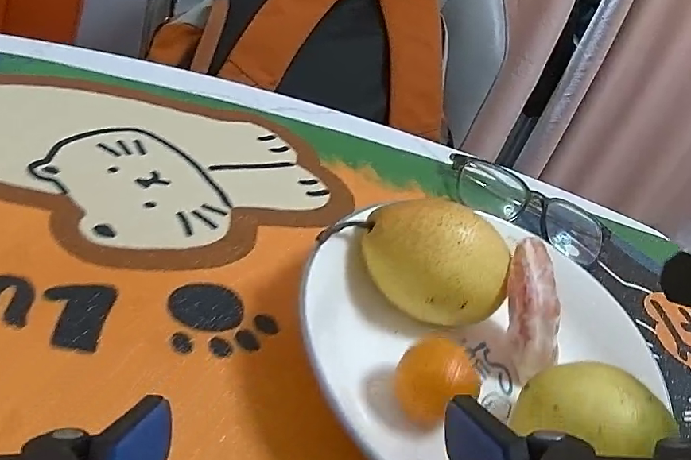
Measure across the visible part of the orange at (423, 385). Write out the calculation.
Physical span ≈ 3.5 cm
Endpoints: (400, 403), (466, 355)
Apparent span = sqrt((466 - 400)^2 + (403 - 355)^2) = 82 px
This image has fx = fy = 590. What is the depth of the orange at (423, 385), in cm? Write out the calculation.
Depth = focal length * physical span / apparent span = 590 * 3.5 / 82 = 25.2 cm
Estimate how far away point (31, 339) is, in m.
0.237
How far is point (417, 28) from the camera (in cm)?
66.0
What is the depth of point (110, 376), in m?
0.238
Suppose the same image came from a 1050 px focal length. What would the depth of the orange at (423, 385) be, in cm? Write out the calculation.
Depth = focal length * physical span / apparent span = 1050 * 3.5 / 82 = 44.8 cm
